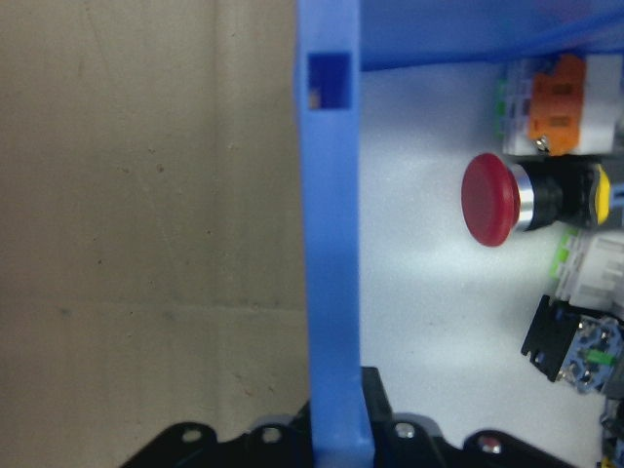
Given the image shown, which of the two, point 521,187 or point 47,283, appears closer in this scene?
point 521,187

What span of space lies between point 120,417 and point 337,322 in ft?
0.786

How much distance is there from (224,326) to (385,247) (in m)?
0.104

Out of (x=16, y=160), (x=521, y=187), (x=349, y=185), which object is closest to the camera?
(x=349, y=185)

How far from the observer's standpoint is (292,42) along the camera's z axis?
8.88 inches

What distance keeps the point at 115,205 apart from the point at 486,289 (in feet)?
0.684

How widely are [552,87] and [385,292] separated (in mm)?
128

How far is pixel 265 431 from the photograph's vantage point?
4.41 inches

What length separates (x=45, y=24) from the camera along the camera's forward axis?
222mm

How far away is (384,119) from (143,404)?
21.8 centimetres

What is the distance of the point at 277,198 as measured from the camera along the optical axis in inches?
9.63

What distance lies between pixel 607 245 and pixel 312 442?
18.8cm

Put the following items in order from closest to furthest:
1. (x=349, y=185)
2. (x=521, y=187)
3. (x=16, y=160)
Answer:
(x=349, y=185) < (x=521, y=187) < (x=16, y=160)

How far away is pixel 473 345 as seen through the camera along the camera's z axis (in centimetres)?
25.9

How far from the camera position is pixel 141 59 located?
0.744ft

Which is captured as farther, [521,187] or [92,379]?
[92,379]

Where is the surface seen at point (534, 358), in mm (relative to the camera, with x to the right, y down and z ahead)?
(120, 69, 247)

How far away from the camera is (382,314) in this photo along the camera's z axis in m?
0.253

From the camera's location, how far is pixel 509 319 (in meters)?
0.255

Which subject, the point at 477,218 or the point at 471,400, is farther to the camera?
the point at 471,400

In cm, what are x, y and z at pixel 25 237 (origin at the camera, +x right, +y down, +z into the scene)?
(-16.0, 0.2, 24.8)

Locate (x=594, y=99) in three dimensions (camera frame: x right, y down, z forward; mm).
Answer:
(120, -58, 194)

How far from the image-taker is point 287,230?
249 mm
